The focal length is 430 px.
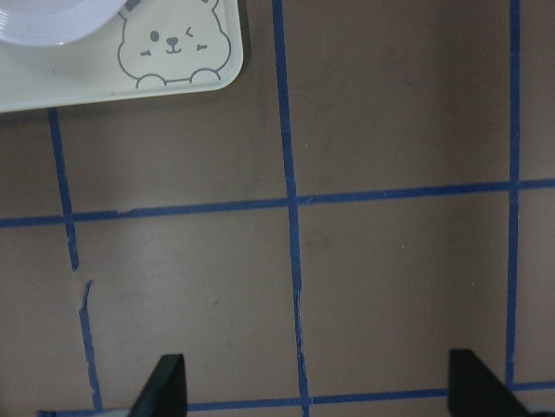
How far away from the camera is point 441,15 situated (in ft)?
1.490

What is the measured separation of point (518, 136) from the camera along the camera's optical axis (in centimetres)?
47.3

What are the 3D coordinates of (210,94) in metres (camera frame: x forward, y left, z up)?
(0.472, 0.073, 0.125)

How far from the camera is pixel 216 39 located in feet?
1.512

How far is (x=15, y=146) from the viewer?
1.576 feet

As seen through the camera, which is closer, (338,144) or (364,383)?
(338,144)

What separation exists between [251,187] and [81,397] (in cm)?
33.2

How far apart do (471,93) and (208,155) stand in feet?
0.973

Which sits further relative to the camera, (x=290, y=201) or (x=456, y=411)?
(x=290, y=201)

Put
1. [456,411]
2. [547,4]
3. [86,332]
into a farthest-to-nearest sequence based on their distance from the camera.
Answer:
[86,332], [547,4], [456,411]

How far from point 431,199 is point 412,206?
0.073 ft

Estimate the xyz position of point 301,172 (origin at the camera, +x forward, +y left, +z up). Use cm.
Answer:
(48.4, -2.7, 4.1)

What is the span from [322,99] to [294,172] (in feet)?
0.278

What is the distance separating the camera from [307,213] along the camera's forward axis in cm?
49.1

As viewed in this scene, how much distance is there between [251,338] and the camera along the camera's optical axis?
516 mm

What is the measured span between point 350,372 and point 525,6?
453mm

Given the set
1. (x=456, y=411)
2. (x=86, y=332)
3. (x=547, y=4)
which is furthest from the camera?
(x=86, y=332)

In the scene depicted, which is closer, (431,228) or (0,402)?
(431,228)

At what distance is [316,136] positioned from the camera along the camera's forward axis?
18.80 inches

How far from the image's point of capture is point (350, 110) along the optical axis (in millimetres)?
472

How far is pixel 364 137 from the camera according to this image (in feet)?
1.564

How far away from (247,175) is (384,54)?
0.652 feet

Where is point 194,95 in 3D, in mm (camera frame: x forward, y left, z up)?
(472, 91, 124)
